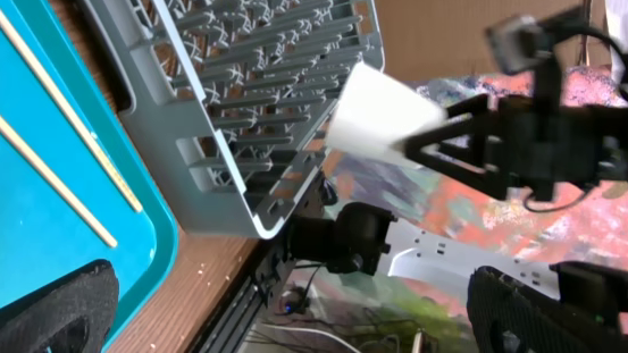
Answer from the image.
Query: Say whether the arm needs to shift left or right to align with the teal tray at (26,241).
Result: Left
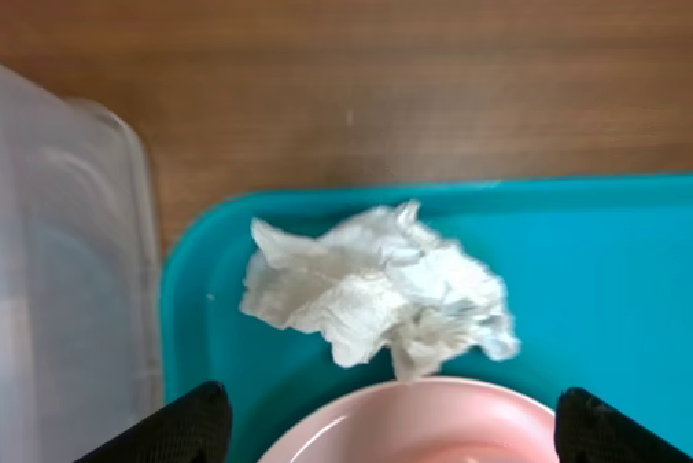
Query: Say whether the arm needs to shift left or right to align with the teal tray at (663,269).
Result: Right
